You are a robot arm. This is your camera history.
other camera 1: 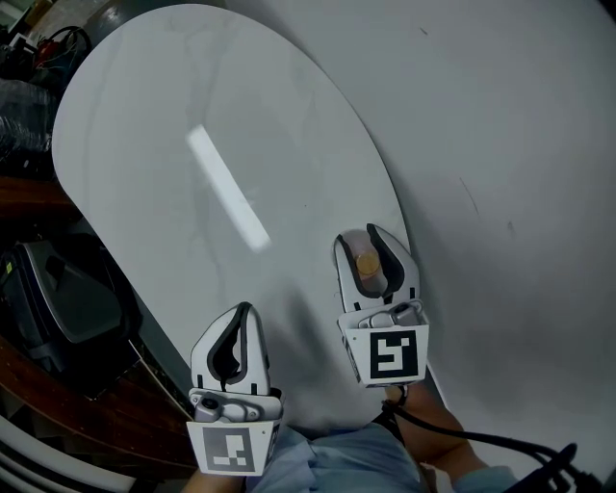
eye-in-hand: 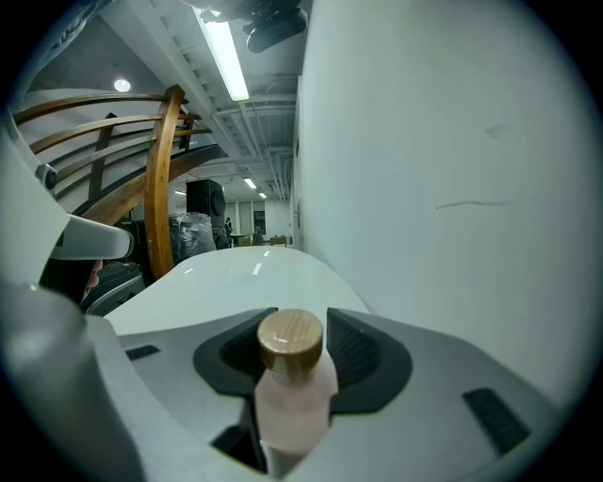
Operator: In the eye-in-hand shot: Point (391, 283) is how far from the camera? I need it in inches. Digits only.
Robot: 5.3
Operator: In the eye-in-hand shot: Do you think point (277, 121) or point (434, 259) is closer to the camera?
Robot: point (434, 259)
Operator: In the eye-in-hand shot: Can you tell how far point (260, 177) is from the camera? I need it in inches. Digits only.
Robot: 103.2
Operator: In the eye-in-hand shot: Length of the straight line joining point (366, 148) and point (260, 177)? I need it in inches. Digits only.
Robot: 113.5
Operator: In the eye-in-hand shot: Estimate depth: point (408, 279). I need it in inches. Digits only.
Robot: 4.4
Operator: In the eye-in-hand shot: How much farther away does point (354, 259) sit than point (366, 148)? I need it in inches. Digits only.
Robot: 2.6
